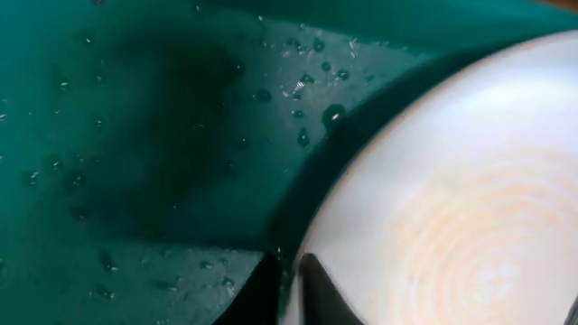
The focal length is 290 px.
[request] How far must the end effector travel sideways and vertically to aim directly at the wet tray at <135, 135>? Use inches. No need to be exact. Number only. Use signs: + is right and down.
[reply] (-2, -2)
